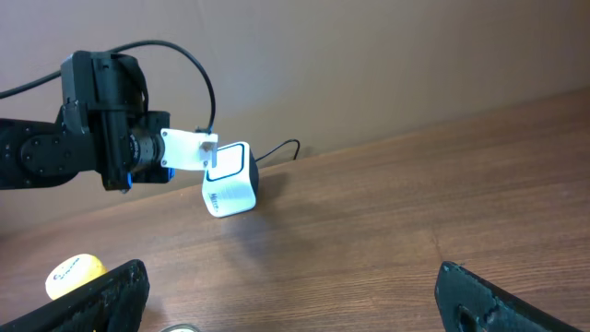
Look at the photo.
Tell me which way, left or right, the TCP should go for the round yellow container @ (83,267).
left
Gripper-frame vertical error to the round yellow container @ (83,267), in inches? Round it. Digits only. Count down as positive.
7
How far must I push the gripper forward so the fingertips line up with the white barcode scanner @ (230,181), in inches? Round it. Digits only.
15
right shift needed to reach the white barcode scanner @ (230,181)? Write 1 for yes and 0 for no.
0
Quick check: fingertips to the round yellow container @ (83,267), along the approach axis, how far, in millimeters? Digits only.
186
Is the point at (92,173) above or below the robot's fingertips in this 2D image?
above
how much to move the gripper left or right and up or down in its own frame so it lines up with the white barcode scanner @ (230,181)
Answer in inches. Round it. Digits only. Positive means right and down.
-4, 6
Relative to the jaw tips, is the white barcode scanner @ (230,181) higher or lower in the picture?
higher
